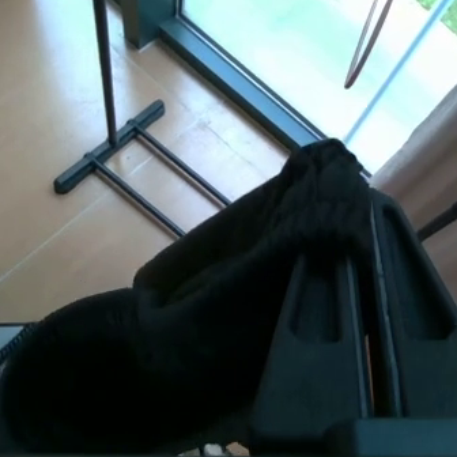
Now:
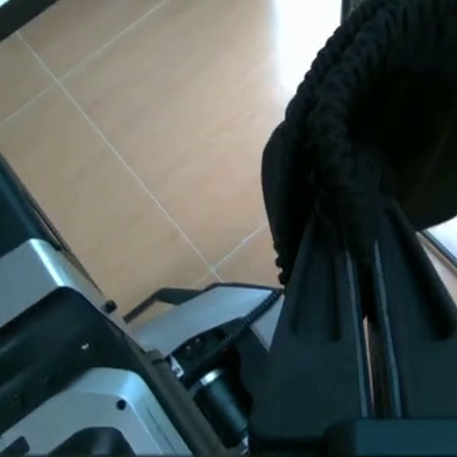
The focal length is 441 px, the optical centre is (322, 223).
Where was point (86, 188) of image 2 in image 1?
out of view
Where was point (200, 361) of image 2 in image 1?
out of view
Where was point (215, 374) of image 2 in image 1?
out of view
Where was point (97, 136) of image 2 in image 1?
out of view
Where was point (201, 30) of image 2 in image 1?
out of view
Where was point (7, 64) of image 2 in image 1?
out of view
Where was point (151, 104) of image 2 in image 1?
out of view
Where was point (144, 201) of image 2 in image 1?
out of view
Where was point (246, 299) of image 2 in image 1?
out of view
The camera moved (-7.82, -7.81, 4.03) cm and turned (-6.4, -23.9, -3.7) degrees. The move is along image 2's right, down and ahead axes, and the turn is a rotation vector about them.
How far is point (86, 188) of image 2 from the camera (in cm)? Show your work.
Same point in image 1: out of view, so can't triangulate
Estimated depth: about 127.9 cm
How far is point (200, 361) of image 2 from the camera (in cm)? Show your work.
Same point in image 1: out of view, so can't triangulate
Estimated depth: about 94.0 cm
